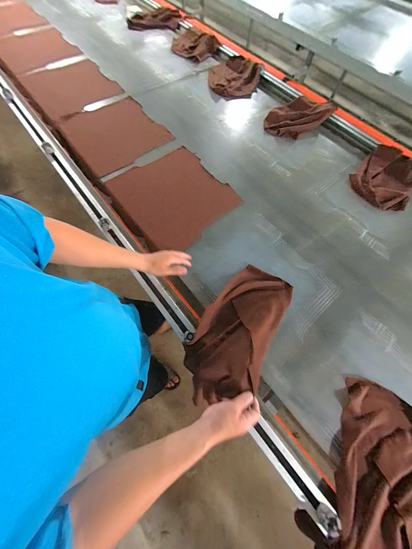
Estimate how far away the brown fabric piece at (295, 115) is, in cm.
103.9
